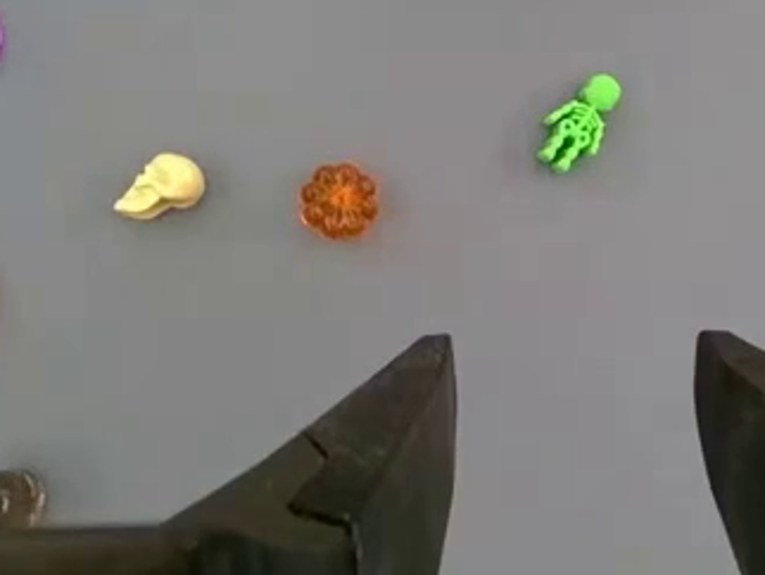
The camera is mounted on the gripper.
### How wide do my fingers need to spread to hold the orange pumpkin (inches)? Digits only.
0.9

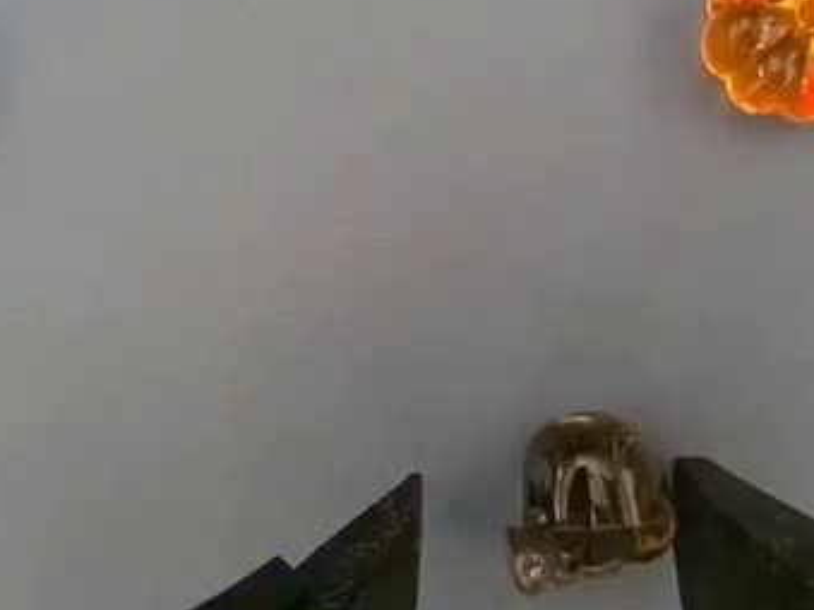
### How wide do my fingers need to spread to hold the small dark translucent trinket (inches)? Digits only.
0.8

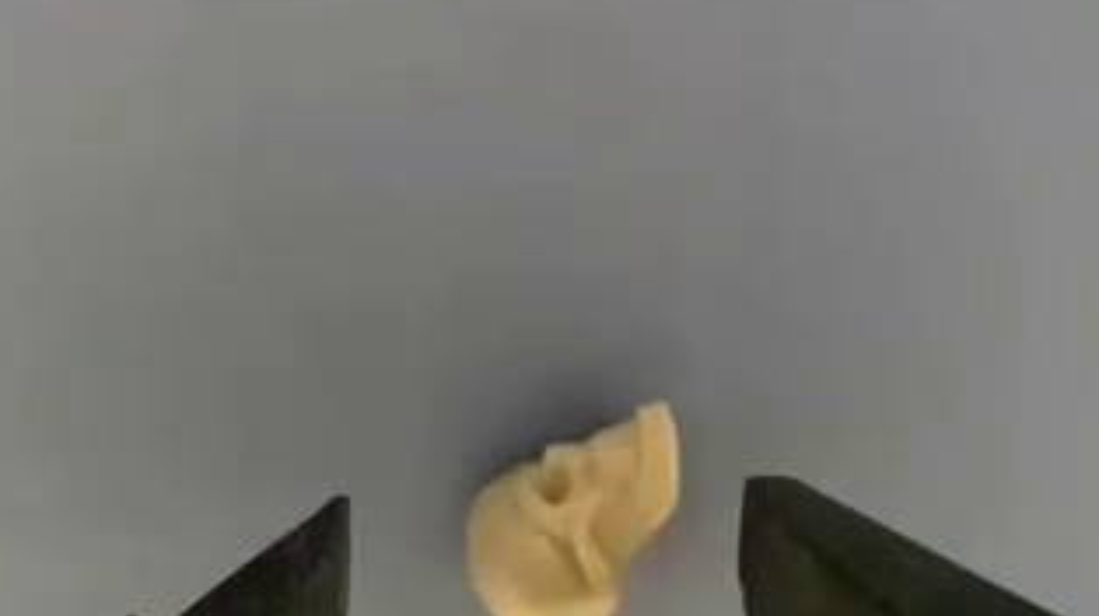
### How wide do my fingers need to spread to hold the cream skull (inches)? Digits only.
0.8

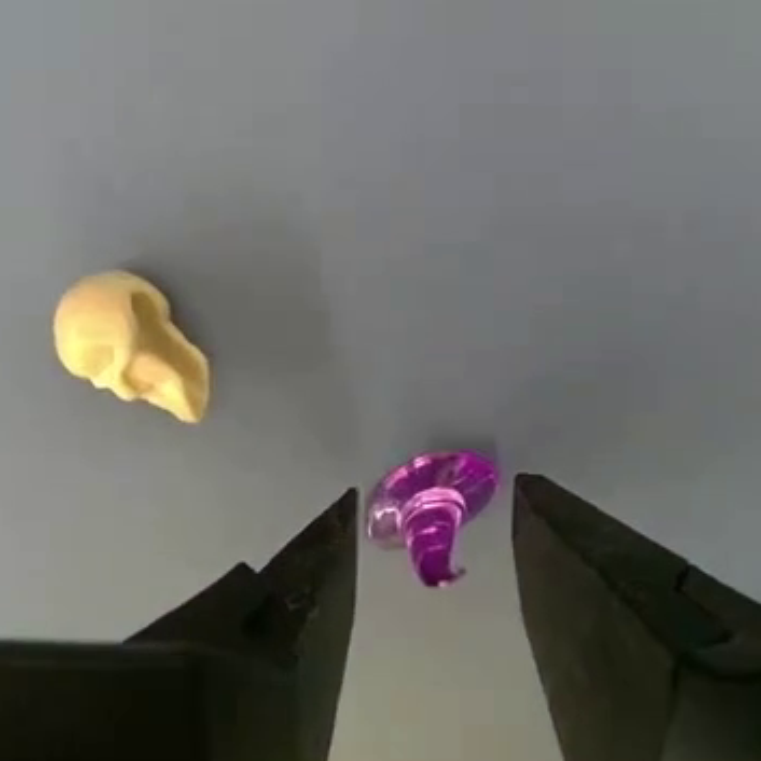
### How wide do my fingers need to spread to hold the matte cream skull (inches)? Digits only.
0.6

